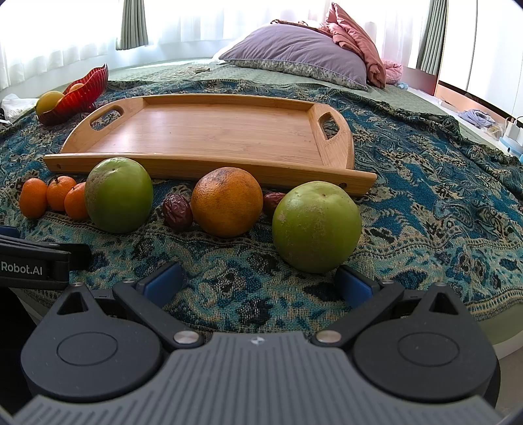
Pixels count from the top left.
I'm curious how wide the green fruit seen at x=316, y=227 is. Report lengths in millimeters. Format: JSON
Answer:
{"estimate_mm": 55}
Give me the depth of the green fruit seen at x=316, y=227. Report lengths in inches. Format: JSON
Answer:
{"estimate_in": 5.1}
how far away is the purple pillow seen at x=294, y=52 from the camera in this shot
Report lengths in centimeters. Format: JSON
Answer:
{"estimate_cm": 86.2}
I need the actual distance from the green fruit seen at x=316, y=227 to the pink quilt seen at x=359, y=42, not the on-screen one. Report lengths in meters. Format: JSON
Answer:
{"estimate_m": 1.149}
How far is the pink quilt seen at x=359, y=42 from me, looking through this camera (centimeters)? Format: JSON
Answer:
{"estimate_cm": 86.2}
